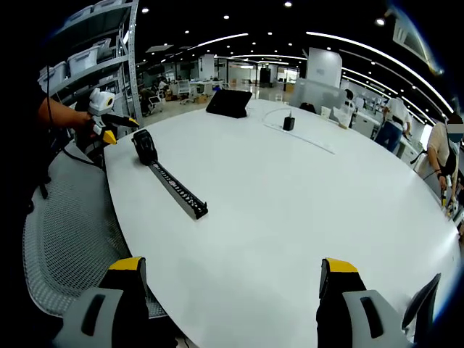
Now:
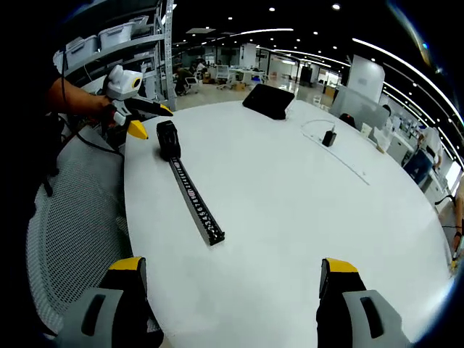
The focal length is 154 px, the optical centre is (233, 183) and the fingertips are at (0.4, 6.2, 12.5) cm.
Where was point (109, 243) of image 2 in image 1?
[104, 238]
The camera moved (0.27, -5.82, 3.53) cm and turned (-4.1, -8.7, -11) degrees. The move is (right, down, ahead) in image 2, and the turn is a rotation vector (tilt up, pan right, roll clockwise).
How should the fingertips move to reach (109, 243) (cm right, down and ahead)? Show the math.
Match in image 1: (104, 238)
Lens distortion: too large to triangulate
Depth ≈ 18.1 cm
Right of the camera ≈ -20.8 cm
Down from the camera ≈ 9.9 cm
Offset = (right, down, depth) − fingertips = (-20.8, 9.9, 18.1) − (0.4, 6.2, 12.5) = (-21.2, 3.7, 5.6) cm
Between the fingers? no
